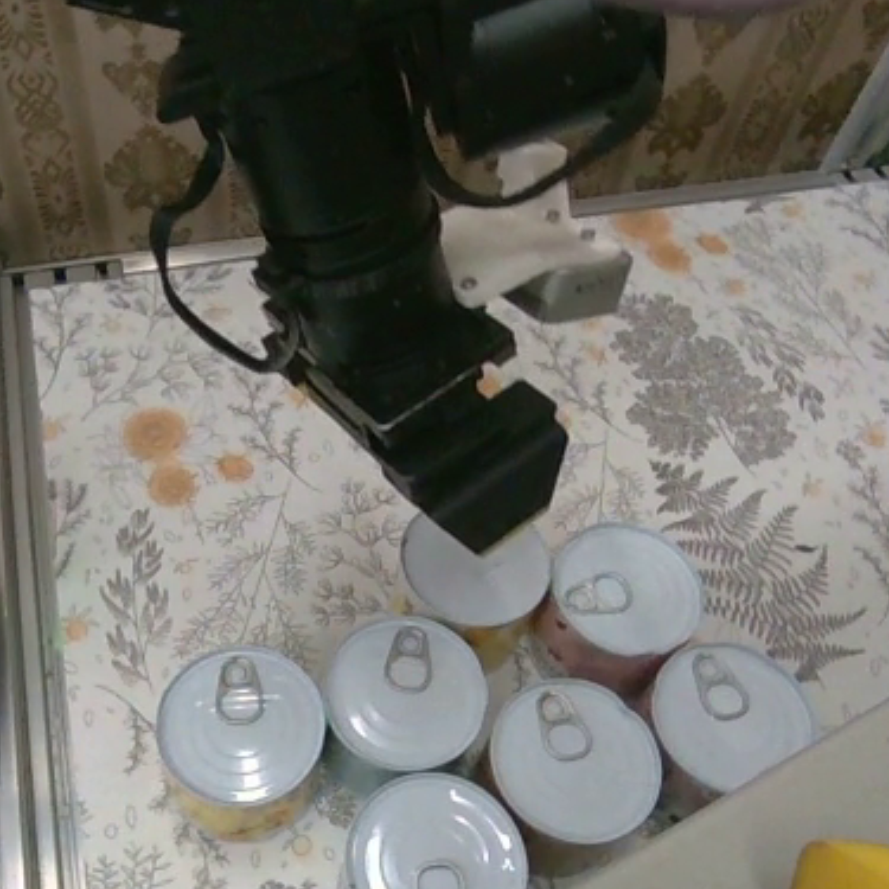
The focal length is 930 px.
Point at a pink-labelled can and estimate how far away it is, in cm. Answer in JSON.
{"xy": [622, 610], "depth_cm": 44.4}
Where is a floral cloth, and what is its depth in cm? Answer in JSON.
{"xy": [821, 392], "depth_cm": 60.4}
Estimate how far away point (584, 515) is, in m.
0.546
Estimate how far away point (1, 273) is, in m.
0.666
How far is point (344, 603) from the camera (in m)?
0.510
